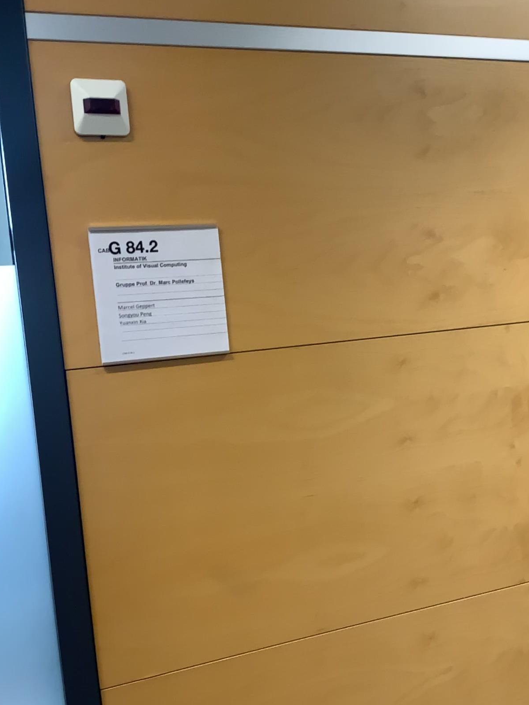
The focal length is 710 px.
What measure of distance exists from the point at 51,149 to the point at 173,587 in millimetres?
715

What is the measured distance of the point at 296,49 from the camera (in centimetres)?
123

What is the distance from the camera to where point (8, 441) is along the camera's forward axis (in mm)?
1074

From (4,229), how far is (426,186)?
75cm

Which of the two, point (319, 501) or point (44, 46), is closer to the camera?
point (44, 46)

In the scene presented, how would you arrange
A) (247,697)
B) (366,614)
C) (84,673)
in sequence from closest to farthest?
1. (84,673)
2. (247,697)
3. (366,614)

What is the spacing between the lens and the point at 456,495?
133cm

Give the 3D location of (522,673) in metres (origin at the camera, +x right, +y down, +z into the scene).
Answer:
(0.50, 0.62, 1.38)

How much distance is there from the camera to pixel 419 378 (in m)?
1.31

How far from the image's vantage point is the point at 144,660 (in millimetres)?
1111

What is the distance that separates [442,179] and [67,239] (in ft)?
2.28

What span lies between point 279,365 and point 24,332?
1.38ft

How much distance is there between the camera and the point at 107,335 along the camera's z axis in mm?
1096

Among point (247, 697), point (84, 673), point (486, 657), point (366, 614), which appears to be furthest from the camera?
point (486, 657)

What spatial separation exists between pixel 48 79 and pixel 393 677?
45.8 inches

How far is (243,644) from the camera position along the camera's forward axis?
1.17m

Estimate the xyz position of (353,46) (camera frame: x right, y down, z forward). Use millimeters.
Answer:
(157, -542, 1267)

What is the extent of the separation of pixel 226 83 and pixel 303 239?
287mm

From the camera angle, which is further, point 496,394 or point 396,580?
point 496,394

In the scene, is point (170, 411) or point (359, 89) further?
point (359, 89)

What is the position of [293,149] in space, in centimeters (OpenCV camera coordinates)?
(5, -35, 122)

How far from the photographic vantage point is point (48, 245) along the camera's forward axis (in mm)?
1067

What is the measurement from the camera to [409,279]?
1304mm
